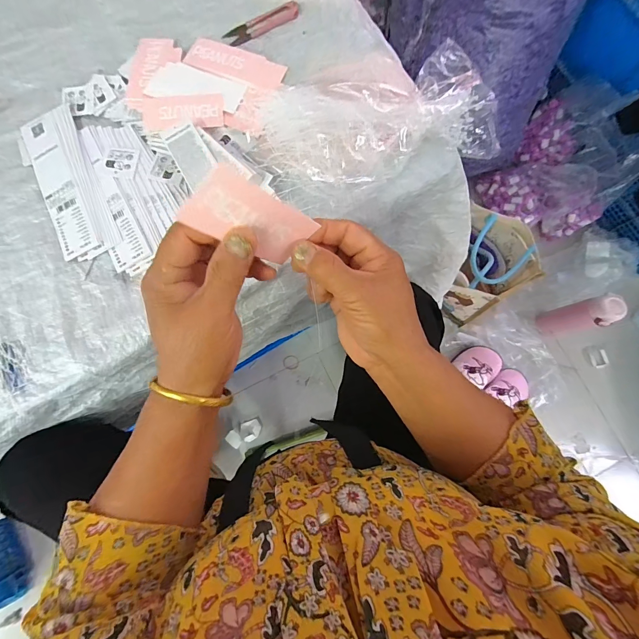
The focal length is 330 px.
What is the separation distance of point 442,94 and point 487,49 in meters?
0.460

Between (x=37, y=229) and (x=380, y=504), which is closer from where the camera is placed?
(x=380, y=504)

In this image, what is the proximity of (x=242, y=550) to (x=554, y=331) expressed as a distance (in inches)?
38.25

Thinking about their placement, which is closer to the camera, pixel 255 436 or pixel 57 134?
pixel 57 134

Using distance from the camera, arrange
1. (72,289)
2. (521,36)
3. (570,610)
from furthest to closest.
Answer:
(521,36), (72,289), (570,610)

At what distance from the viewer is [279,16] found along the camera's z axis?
43.0 cm

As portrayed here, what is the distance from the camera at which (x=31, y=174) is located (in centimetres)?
39.9

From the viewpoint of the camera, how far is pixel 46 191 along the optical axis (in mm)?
392

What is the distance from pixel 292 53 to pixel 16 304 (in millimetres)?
443

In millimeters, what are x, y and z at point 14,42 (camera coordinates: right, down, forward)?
(-386, -350, 421)

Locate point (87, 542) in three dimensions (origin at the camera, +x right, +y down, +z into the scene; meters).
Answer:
(-0.161, 0.155, 0.231)

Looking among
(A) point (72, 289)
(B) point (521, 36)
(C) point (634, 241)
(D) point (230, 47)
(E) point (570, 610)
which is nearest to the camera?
(E) point (570, 610)

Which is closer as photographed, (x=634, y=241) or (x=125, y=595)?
(x=125, y=595)

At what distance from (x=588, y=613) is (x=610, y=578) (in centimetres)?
2.3

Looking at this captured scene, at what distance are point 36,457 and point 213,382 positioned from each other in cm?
38.9

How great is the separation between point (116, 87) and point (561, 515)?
2.075ft

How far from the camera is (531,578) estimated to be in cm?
17.5

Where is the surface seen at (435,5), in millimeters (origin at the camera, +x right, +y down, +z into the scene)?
(242, -656, 695)

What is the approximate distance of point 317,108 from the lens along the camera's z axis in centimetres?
36.2

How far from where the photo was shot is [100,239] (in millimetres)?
375

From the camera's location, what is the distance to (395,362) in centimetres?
24.6

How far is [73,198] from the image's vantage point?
386mm

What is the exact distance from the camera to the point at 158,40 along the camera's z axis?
16.84 inches
